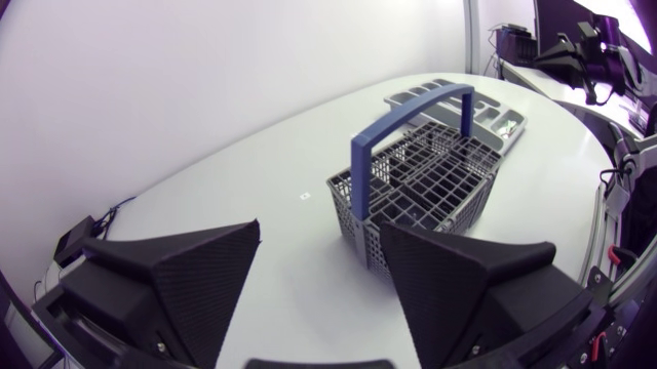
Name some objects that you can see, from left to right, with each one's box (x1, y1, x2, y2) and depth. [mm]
- gray dishwasher cutlery basket: [327, 84, 502, 282]; 258 mm
- gray plastic cutlery tray: [384, 79, 527, 155]; 462 mm

